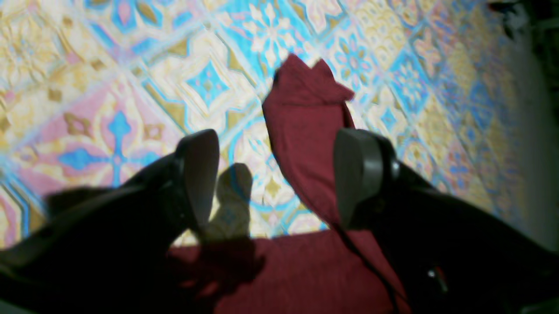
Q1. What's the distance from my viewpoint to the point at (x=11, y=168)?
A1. roughly 0.138 m

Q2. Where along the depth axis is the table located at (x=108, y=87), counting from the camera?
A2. roughly 0.167 m

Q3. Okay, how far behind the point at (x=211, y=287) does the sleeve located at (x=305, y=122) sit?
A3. roughly 0.069 m

